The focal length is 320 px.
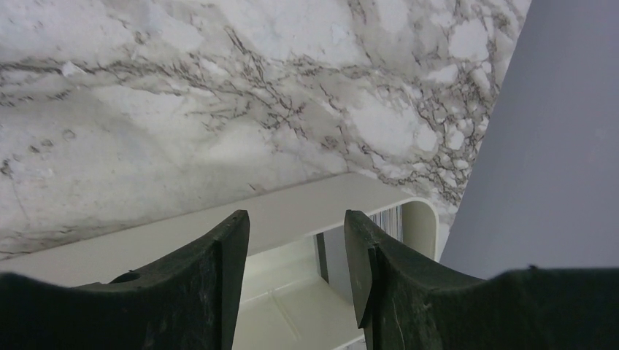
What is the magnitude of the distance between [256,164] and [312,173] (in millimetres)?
50

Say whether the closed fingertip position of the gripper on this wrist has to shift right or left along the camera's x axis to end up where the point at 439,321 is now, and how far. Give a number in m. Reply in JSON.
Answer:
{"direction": "right", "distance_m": 0.028}

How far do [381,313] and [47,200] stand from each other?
20.8 cm

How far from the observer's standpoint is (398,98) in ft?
0.937

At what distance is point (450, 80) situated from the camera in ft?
1.011

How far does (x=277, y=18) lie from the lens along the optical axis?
21.9cm

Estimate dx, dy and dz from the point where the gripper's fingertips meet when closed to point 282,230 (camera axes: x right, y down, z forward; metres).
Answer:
(-0.011, 0.015, 0.051)

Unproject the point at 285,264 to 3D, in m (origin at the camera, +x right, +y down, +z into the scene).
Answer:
(-0.023, 0.075, 0.272)

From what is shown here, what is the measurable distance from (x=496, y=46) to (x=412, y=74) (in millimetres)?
116

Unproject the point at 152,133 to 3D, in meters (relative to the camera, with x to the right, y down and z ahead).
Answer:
(-0.103, -0.028, 0.204)

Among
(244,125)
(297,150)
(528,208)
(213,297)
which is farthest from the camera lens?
(528,208)

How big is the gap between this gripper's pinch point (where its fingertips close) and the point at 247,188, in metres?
0.104

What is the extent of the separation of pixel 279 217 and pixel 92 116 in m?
0.130

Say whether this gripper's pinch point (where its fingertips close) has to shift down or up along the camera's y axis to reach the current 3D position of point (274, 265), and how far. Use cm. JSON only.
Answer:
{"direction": "down", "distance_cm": 5.6}

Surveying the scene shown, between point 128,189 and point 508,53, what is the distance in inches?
14.99

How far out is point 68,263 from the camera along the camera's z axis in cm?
18.0

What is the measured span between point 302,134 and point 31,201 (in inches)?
7.03

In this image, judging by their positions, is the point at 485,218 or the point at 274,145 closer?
the point at 274,145

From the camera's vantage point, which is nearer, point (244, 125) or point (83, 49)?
point (83, 49)

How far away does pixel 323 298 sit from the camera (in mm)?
272

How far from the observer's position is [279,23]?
0.725 feet

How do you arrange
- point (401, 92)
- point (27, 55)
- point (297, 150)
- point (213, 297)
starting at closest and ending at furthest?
point (213, 297) < point (27, 55) < point (297, 150) < point (401, 92)

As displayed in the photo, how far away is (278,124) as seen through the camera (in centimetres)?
24.1

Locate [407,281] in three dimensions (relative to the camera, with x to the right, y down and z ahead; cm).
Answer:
(2.0, 2.1, 6.5)

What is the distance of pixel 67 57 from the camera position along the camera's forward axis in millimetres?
174

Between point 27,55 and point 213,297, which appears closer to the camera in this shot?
point 213,297

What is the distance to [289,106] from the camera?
0.241m
